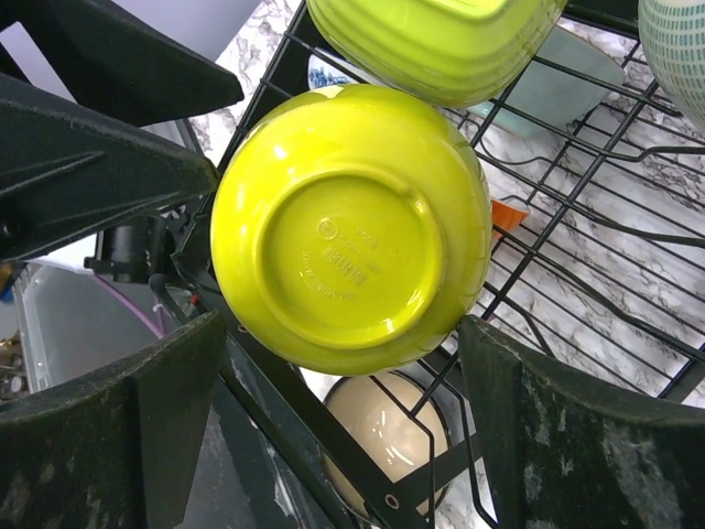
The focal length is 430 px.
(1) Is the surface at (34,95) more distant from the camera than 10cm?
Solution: yes
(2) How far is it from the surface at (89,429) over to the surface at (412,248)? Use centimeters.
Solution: ~8.7cm
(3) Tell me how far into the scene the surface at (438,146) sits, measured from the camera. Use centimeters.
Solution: ~12.6cm
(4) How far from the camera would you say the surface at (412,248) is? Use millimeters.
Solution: ~124mm
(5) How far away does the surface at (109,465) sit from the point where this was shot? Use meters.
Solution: ~0.082m
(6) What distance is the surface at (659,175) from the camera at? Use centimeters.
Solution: ~31.5cm
